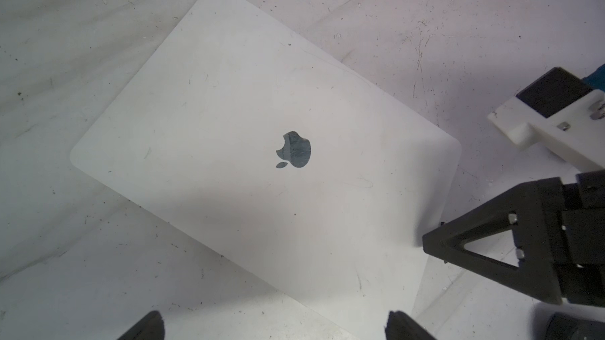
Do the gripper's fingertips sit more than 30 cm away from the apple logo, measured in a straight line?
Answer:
Nope.
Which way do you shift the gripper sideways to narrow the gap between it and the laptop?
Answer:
Left.
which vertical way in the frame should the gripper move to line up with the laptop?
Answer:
Up.
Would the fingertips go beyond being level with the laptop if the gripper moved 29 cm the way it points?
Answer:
Yep.
